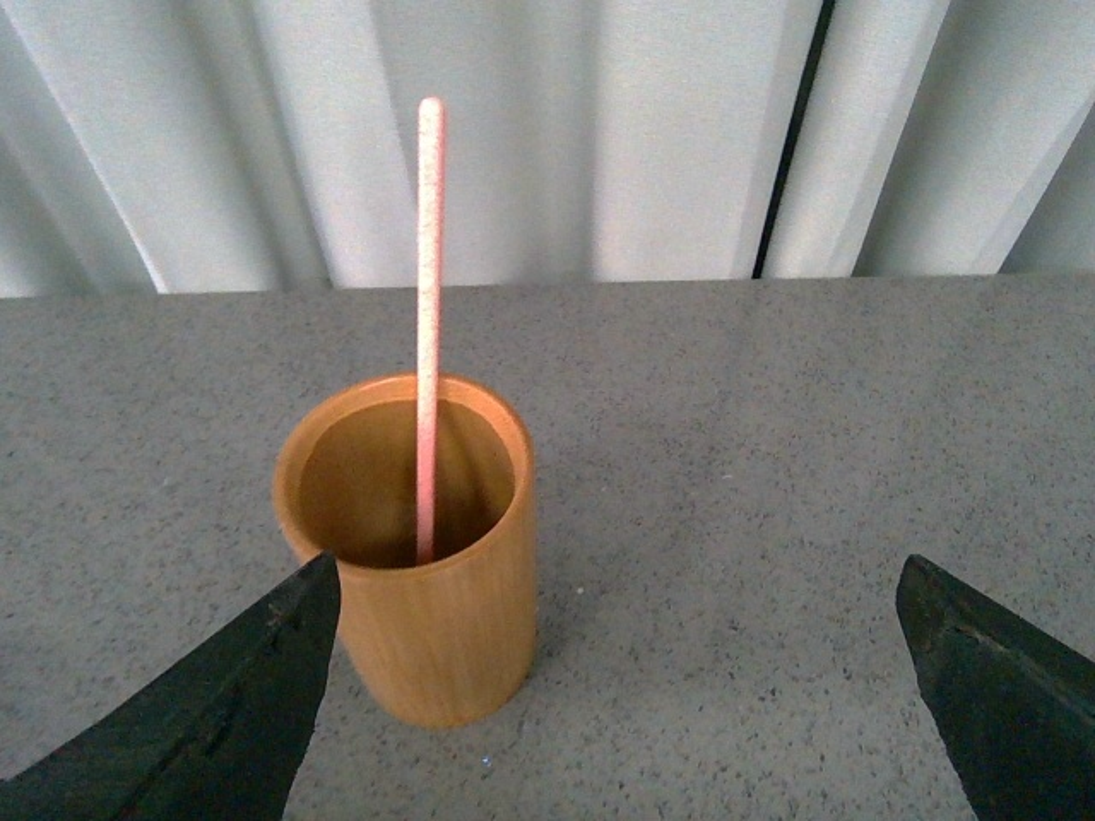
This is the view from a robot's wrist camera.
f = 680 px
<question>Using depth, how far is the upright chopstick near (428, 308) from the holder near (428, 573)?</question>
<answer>8.7 cm.</answer>
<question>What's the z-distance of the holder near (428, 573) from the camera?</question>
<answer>18.5 cm.</answer>
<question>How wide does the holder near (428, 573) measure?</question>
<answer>7.3 cm.</answer>
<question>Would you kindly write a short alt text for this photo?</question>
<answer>A pink stick standing in an orange-brown cup on a grey speckled surface, seen between two dark gripper fingers.</answer>
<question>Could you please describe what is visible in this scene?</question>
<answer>An orange-brown cup stands on a grey speckled surface, with a thin pink stick standing upright inside it. Pale, folded curtain-like fabric hangs behind the surface, and two dark gripper fingers reach in from the lower corners.</answer>
